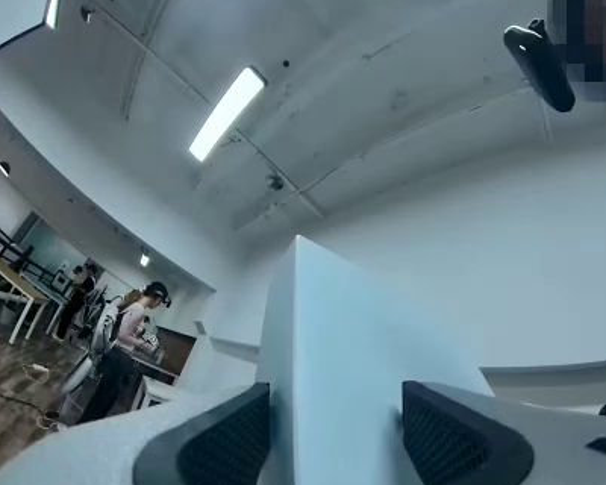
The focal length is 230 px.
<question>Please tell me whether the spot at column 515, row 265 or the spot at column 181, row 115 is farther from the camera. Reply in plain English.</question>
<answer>The farther one is the spot at column 181, row 115.</answer>
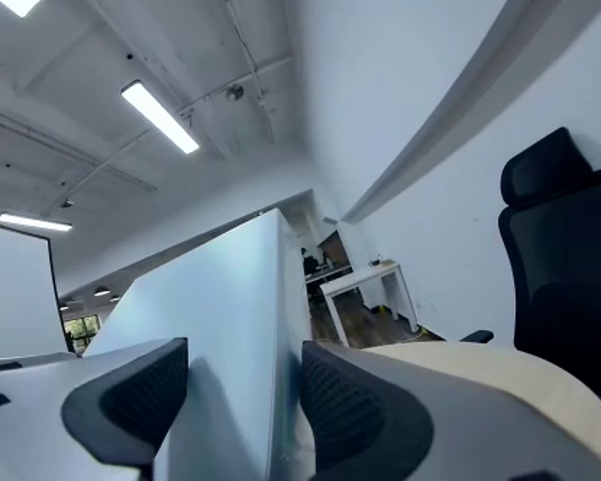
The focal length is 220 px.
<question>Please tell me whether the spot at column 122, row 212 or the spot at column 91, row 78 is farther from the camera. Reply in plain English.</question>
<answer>The farther one is the spot at column 122, row 212.</answer>
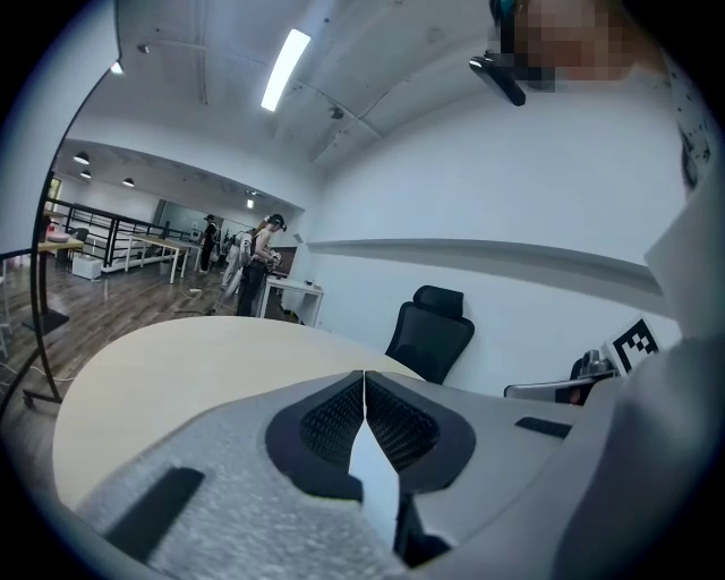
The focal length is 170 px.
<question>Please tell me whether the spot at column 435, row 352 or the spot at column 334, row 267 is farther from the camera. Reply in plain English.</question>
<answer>The farther one is the spot at column 334, row 267.</answer>
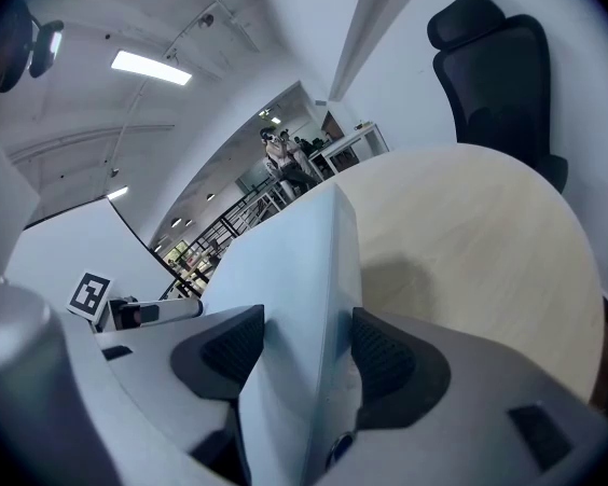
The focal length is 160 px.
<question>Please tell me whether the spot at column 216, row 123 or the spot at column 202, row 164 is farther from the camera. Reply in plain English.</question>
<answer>The farther one is the spot at column 202, row 164.</answer>
